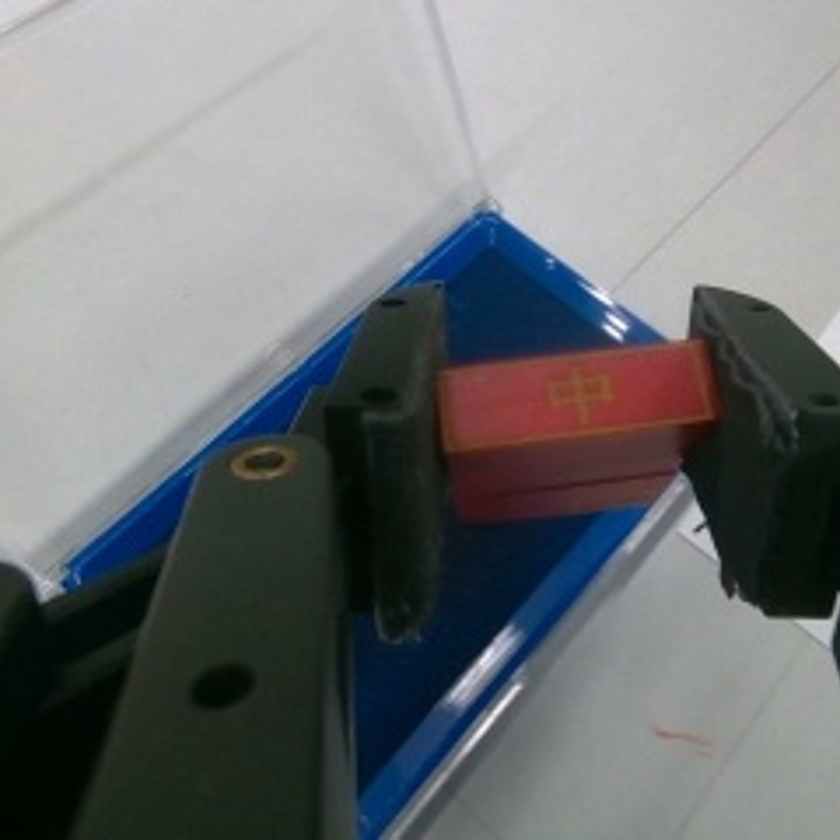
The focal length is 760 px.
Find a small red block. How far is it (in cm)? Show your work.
Pixel: (572, 428)
Endpoints: (447, 447), (715, 418)
Apparent size = sqrt((715 - 447)^2 + (447 - 418)^2) = 270 px
Physical size: about 3.5 cm
Depth = focal length * physical size / apparent size = 760 * 3.5 / 270 = 9.9 cm
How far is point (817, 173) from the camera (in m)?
0.235
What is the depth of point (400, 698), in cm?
14.9
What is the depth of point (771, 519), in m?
0.084
